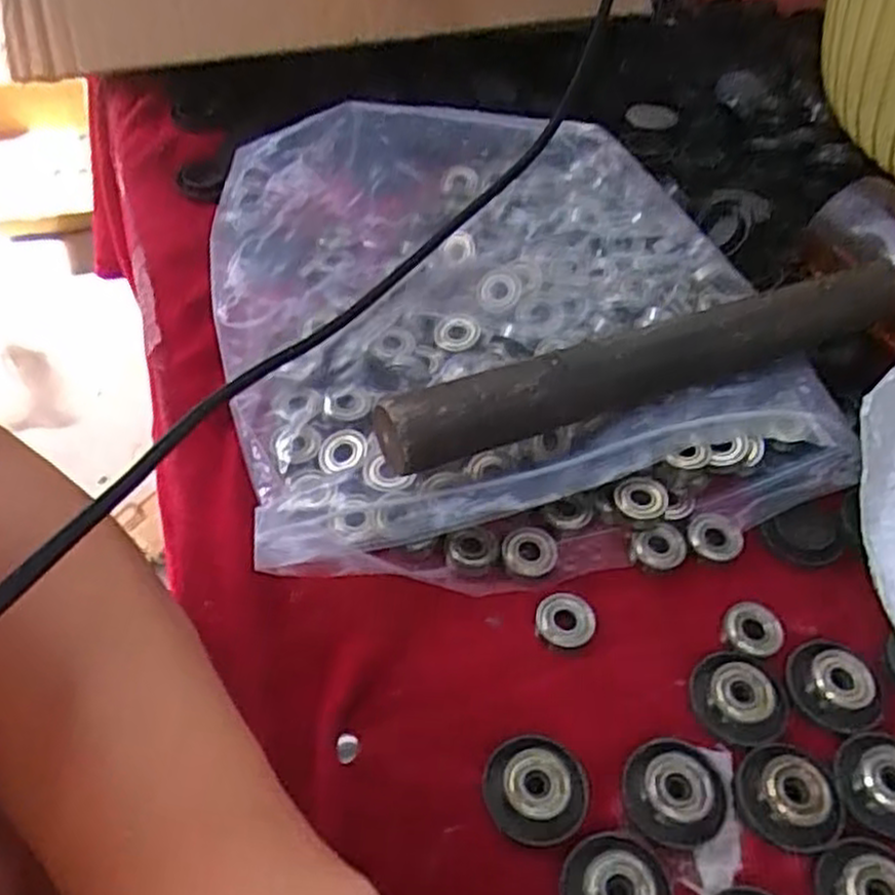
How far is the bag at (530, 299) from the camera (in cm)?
37.0
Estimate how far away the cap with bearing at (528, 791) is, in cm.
25.4
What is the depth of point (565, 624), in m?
0.291
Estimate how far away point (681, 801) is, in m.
0.251
